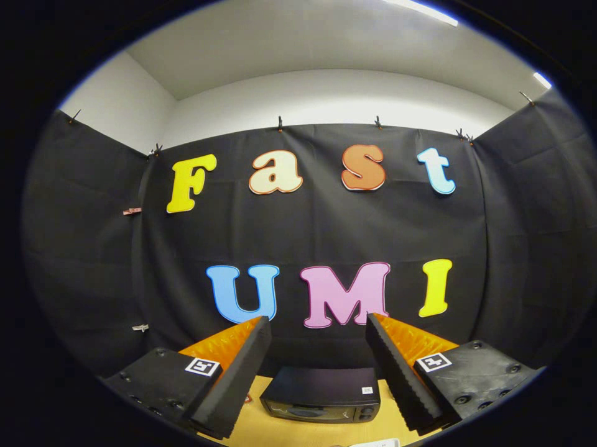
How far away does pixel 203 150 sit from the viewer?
2.825 feet

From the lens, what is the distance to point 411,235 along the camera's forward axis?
0.691m

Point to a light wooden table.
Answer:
(263, 428)

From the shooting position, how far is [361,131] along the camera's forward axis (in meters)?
0.781

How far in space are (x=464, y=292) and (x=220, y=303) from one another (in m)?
1.091

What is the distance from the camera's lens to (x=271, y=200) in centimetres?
78.7

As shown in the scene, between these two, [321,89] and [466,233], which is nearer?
[466,233]

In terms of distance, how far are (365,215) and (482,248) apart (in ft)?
2.024

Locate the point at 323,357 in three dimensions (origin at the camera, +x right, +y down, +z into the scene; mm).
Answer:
(85, 658, 660)

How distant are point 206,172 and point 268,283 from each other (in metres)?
0.631

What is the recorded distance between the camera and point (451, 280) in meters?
0.629

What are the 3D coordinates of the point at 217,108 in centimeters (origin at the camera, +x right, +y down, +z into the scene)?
(-57.3, -88.4, 104.4)

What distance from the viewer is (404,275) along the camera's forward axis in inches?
26.41

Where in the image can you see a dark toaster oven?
[323,393]

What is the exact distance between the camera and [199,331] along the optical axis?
74.6 centimetres

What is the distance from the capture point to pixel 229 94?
1.063 metres

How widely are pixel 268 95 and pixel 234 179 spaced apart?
74.5cm
